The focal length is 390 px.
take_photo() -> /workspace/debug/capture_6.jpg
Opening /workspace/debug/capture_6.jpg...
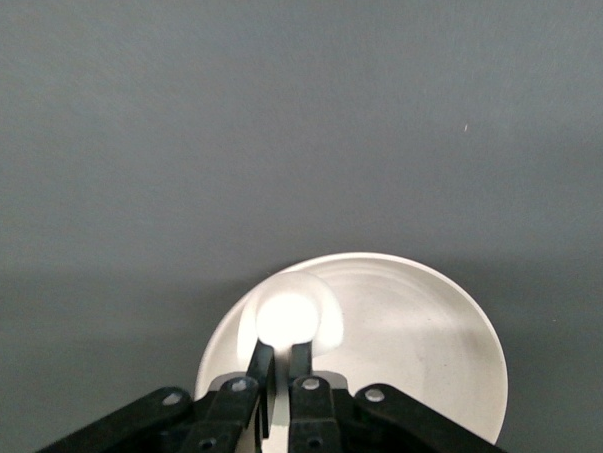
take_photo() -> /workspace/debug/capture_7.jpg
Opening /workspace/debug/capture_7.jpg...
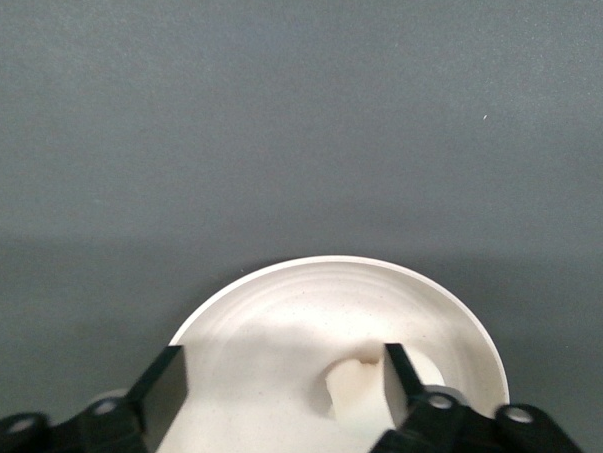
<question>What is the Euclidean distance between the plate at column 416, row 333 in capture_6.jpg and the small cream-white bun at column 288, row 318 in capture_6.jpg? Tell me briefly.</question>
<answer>140 millimeters or so.</answer>
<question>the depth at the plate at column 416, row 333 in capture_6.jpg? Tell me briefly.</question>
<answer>The depth is 258 millimeters.</answer>
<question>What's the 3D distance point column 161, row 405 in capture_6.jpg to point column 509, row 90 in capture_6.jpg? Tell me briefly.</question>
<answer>I get 251 millimeters.</answer>
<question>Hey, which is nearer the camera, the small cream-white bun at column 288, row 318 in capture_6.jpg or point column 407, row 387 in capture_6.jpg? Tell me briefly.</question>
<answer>The small cream-white bun at column 288, row 318 in capture_6.jpg is nearer.</answer>
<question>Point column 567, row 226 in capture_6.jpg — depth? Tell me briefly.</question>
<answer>The depth is 252 millimeters.</answer>
